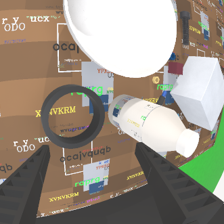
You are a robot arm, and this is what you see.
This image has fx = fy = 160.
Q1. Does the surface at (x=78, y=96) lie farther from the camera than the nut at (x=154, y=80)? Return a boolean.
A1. False

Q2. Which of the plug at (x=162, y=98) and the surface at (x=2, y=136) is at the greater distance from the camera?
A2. plug at (x=162, y=98)

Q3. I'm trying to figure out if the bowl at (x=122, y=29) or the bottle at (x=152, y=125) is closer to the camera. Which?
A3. bottle

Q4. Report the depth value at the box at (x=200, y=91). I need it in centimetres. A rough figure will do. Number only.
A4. 28

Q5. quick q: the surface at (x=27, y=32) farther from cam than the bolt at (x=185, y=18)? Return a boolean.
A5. False

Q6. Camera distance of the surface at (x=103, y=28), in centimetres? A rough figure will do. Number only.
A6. 22

